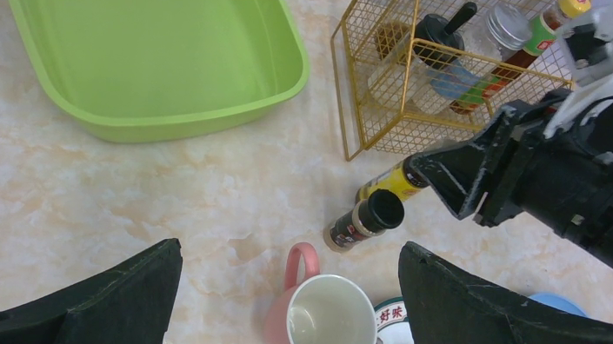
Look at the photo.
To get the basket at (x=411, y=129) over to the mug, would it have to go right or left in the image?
left
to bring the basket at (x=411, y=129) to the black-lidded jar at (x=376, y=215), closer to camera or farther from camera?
closer
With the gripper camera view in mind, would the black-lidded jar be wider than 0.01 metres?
yep
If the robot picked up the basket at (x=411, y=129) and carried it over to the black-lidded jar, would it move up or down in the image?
down
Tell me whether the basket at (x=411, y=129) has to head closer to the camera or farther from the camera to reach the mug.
closer
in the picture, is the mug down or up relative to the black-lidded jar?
down
